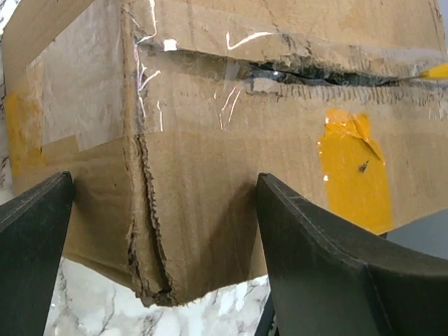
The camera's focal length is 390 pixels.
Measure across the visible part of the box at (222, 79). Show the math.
Actual size ≈ 28.8 cm
Endpoints: (7, 122), (443, 36)
Size in the image = √((443 - 7)² + (122 - 36)²) = 444 px
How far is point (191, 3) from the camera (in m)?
0.14
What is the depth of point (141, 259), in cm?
11.4
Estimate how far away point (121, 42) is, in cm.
11.9
